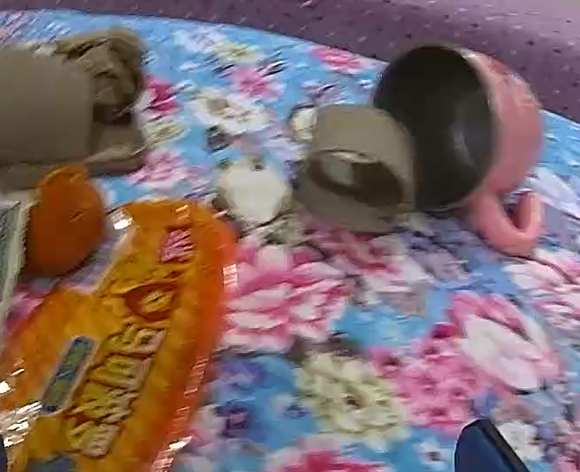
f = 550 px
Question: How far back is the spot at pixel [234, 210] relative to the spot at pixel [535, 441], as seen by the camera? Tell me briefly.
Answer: Around 7 cm deeper.

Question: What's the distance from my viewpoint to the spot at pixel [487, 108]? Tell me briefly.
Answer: Maybe 22 cm.

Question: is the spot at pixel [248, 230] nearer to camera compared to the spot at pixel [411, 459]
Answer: No.

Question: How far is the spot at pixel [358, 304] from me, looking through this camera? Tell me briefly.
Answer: Maybe 20 cm.

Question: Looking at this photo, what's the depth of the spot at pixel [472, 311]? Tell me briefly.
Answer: About 21 cm.

